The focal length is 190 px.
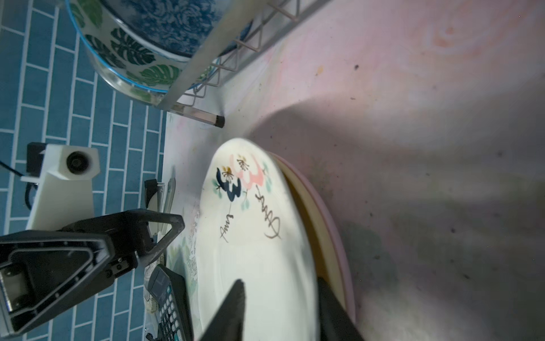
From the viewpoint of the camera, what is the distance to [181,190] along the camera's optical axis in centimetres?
42.4

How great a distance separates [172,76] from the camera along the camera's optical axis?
22.5 centimetres

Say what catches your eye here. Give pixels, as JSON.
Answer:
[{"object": "yellow plate", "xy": [310, 218]}, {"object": "pink plate", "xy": [339, 256]}]

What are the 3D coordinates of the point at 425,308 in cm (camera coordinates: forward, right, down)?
(9.7, 7.5, 6.1)

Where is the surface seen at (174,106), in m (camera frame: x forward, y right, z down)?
(0.237, -0.127, -0.083)

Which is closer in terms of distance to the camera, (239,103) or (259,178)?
(259,178)

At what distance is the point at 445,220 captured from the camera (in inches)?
3.68

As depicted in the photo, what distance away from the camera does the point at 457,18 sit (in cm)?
9.5

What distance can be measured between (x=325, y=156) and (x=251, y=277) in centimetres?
10.7

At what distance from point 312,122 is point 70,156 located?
22.1 centimetres

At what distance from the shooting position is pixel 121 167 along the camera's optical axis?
573 mm

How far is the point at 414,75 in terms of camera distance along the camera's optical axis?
4.19 inches

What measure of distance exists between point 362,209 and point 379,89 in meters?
0.071

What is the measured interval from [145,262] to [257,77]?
9.09 inches

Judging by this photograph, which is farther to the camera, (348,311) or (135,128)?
(135,128)

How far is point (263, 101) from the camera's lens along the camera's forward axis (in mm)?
212

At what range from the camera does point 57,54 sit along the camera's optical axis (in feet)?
1.613

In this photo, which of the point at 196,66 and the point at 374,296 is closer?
the point at 374,296
